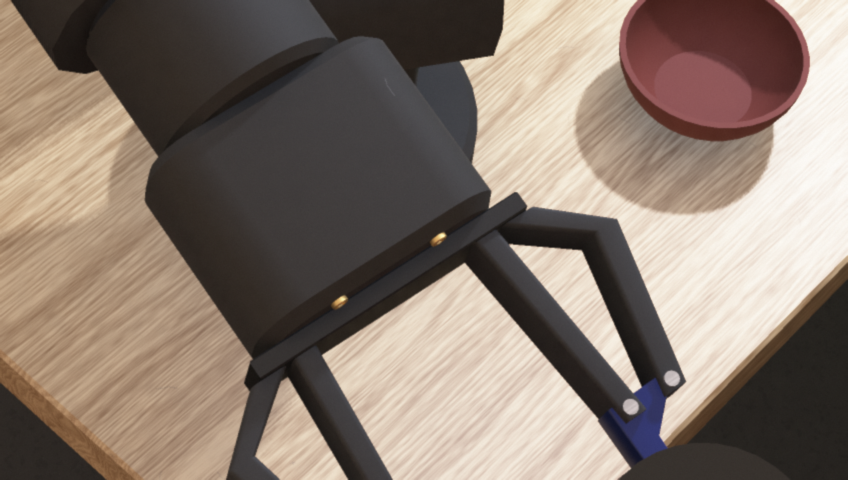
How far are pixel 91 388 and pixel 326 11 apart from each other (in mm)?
200

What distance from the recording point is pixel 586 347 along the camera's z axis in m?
0.604

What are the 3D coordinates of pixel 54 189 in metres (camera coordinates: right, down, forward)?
(-0.164, -0.022, 0.949)

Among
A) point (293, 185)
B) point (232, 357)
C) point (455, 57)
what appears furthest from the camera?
point (232, 357)

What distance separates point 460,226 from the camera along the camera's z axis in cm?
60.8

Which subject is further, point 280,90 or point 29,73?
point 29,73

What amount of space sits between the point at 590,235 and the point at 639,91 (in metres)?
0.353

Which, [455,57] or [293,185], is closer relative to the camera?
[293,185]

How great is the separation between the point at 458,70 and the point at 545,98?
0.058 m

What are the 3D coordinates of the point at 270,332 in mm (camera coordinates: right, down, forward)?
(-42, 25, 587)

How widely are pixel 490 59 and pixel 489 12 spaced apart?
0.177 meters

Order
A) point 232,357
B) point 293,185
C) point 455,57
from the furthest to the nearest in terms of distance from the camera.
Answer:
point 232,357
point 455,57
point 293,185

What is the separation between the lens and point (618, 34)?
102.1 centimetres

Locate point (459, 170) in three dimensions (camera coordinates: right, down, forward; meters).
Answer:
(0.010, -0.020, 0.605)

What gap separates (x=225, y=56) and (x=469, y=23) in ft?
0.825

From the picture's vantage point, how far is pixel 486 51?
33.62 inches

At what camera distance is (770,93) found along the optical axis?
995 millimetres

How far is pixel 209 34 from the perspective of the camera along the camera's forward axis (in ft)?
1.950

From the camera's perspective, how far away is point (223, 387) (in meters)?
0.900

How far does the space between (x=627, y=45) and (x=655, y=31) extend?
26 millimetres

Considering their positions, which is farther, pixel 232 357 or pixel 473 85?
pixel 473 85

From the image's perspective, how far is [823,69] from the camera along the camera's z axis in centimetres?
101.9

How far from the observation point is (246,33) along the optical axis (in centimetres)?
59.5
